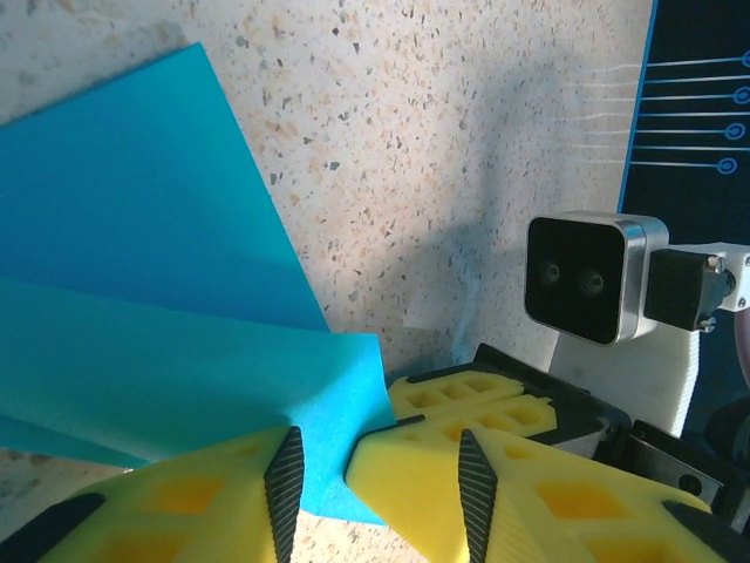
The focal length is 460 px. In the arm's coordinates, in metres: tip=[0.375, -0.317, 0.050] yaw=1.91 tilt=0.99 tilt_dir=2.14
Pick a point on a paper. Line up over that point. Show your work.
Paper: at (152, 384)
Spot straight below the gripper: (318, 421)
Gap right in the image ≈ -0.032 m
Gap up in the image ≈ 0.021 m
Image right, in the arm's axes = (cos(yaw), sin(yaw)) = (cos(1.91), sin(1.91)) = (-0.333, 0.943)
Image up, in the arm's axes = (-sin(yaw), cos(yaw)) = (-0.943, -0.333)
Move = gap right × image right + gap up × image up = -0.032 × (-0.333, 0.943) + 0.021 × (-0.943, -0.333) = (-0.009, -0.037) m
Target = tip + move = (0.375, -0.317) + (-0.009, -0.037) = (0.366, -0.354) m
Distance to move = √((-0.009)² + (-0.037)²) = 0.038 m
Lined up already (within 0.02 m)? 0.038 ≥ 0.02, so no
